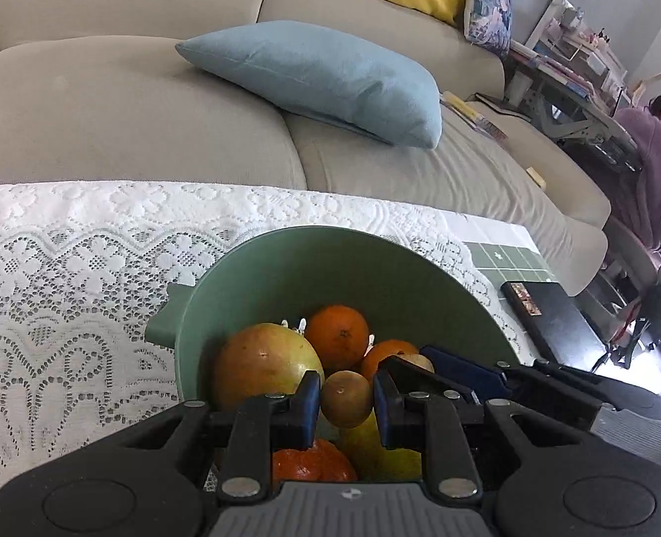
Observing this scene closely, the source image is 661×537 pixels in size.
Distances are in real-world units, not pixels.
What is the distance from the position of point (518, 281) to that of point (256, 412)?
41.9 centimetres

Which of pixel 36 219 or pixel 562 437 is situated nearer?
pixel 562 437

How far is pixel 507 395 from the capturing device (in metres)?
0.160

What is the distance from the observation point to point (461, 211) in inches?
23.44

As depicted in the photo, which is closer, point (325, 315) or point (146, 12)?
point (325, 315)

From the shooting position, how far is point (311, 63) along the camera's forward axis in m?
0.509

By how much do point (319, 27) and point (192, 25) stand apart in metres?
0.425

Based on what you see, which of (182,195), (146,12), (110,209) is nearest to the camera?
(110,209)

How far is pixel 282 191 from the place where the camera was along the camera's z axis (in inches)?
15.66

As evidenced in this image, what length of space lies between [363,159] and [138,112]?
33.5 centimetres

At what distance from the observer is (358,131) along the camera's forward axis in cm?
58.3

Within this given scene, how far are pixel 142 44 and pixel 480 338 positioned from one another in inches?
31.89

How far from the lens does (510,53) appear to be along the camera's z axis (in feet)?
3.996

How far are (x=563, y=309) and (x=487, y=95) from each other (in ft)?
3.790

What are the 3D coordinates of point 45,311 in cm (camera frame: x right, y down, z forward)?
(-20.2, 2.6, 20.2)

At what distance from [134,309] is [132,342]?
0.091 ft

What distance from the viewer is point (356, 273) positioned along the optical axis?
25.6cm

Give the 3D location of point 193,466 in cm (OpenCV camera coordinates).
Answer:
(-3.3, 4.6, 7.3)

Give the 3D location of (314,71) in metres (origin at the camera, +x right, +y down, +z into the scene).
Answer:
(-0.027, -0.303, 0.511)

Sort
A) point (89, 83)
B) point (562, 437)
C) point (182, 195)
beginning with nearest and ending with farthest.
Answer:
point (562, 437) < point (182, 195) < point (89, 83)

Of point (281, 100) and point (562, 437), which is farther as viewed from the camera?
point (281, 100)

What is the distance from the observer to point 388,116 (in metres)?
0.531

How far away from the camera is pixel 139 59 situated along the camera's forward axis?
0.519m
